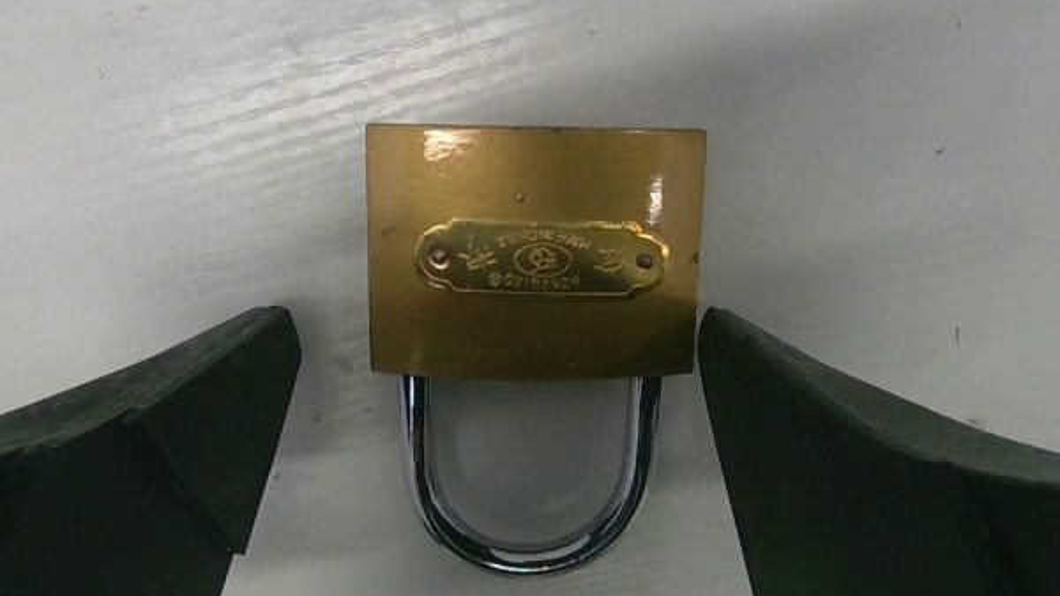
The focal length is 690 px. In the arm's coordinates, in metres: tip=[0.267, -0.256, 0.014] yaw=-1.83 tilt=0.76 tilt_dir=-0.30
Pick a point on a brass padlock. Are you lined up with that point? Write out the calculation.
Brass padlock: at (536, 252)
Going straight down, the gripper lands at: (495, 317)
Error right in the picture ~ 0.008 m
Error up in the picture ~ 0.017 m
Picture right, in the arm's axes = (cos(yaw), sin(yaw)) = (cos(-1.83), sin(-1.83)) = (-0.256, -0.967)
Picture up, in the arm's axes = (-sin(yaw), cos(yaw)) = (0.967, -0.256)
Move = error right * picture right + error up * picture up = 0.008 * (-0.256, -0.967) + 0.017 * (0.967, -0.256) = (0.014, -0.012) m
Target = tip + move = (0.267, -0.256) + (0.014, -0.012) = (0.281, -0.268) m
Distance to move = sqrt(0.014**2 + (-0.012)**2) = 0.018 m
Lined up (within 0.02 m)? 0.018 < 0.02, so yes
